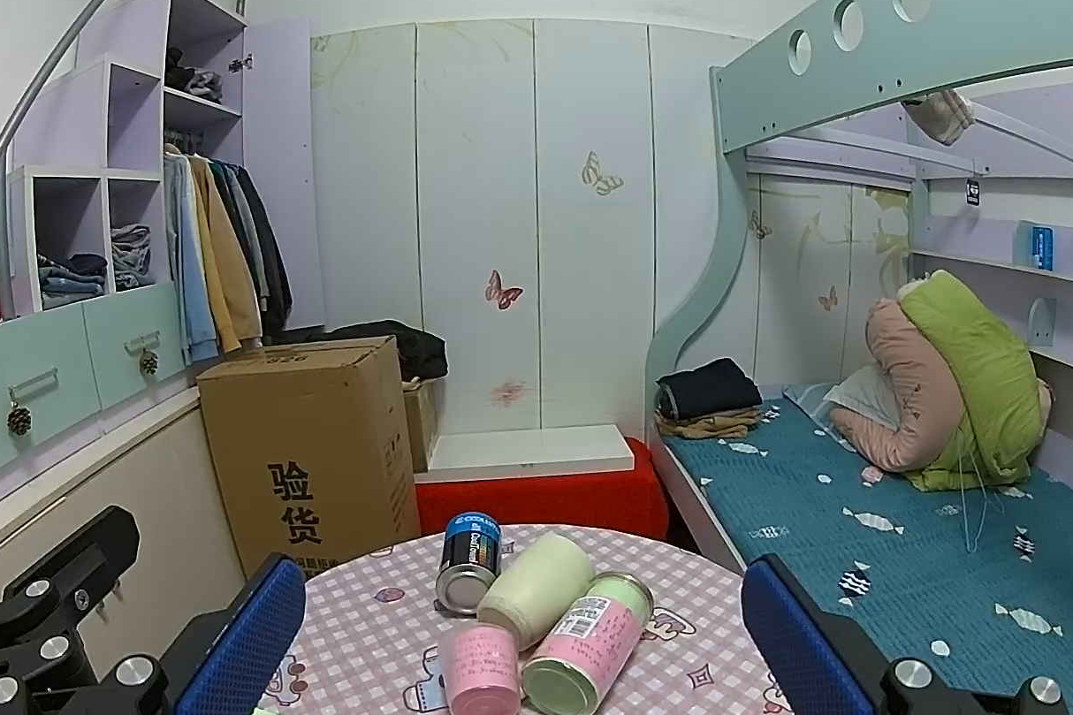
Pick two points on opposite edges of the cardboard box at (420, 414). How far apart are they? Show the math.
Physical size ≈ 26.1 cm
Edges: (417, 382), (426, 469)
Size in pixels = √((426 − 417)² + (469 − 382)²) = 87 px
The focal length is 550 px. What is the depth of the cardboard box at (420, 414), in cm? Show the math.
Distance from the camera = focal length × physical size ÷ size in pixels = 550 × 26.1 ÷ 87 = 165.0 cm
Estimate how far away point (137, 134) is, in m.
1.044
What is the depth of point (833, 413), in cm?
155.3
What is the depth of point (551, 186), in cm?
168.0
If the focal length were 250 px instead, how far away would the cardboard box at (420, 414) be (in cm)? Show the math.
Distance from the camera = focal length × physical size ÷ size in pixels = 250 × 26.1 ÷ 87 = 75.0 cm
